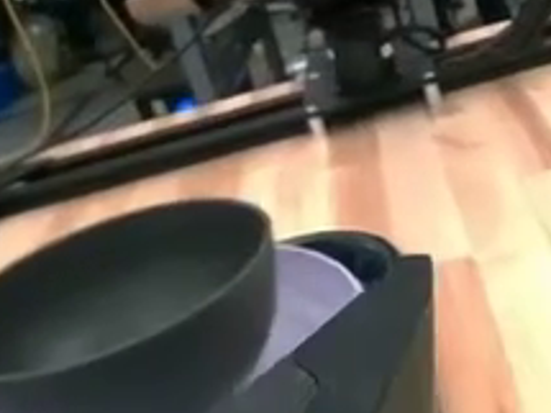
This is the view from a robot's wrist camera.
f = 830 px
From the viewpoint of this photo, point <221, 347> is 0.351 metres away.
The difference in camera distance, point <172, 175> minus point <480, 116>, is 0.117 metres.
The camera depth at point <134, 378> is 0.333 metres.
